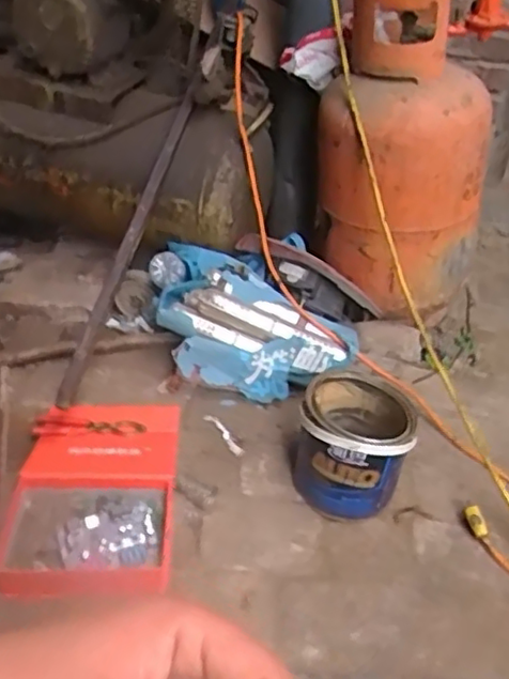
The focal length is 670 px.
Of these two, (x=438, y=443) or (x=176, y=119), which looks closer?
(x=438, y=443)

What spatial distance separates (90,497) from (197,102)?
72.7 cm

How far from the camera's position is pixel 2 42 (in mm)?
1301

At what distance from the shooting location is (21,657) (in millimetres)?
224

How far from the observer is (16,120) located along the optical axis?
4.118 ft

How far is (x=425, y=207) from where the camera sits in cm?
115.3

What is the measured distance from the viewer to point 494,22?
1.052 meters

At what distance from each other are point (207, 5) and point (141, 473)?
993 mm

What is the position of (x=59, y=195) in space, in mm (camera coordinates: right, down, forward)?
(-382, -283, 1320)

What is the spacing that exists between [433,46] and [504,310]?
0.565 meters

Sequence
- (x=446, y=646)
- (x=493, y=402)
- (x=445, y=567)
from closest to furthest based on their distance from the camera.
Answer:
(x=446, y=646)
(x=445, y=567)
(x=493, y=402)

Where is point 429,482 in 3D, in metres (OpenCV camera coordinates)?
(0.262, 0.215, 0.999)

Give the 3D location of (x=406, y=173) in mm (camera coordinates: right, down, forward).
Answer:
(260, -283, 1124)

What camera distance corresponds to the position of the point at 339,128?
1.144m

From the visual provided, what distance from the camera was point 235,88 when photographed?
1225 millimetres

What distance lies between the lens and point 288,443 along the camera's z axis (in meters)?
1.077

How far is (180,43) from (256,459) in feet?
3.007

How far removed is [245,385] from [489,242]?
78.9cm

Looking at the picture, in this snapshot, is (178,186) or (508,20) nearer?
(508,20)

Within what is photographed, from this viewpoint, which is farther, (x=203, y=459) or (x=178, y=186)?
(x=178, y=186)

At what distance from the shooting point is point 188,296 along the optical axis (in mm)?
1172

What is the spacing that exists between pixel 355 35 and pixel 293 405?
0.650m

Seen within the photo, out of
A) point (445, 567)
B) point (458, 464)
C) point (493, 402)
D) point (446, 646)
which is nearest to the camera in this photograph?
point (446, 646)
